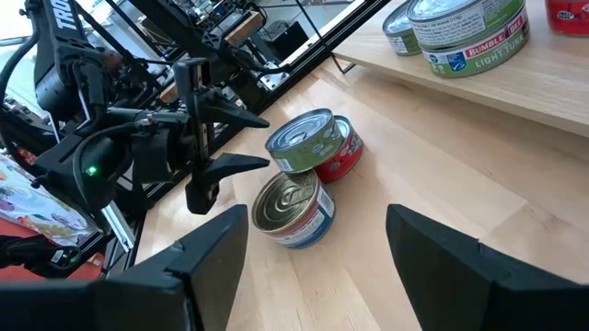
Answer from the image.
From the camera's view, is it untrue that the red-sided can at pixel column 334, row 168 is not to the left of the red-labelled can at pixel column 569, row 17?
yes
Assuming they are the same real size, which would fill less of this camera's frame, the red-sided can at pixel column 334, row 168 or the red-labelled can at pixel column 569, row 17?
the red-sided can
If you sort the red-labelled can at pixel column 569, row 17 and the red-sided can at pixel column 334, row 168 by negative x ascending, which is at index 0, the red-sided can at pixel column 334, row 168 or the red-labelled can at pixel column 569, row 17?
the red-labelled can
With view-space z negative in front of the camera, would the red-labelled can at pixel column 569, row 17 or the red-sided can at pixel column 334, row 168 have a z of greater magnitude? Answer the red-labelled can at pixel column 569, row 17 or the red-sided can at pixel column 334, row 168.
the red-sided can
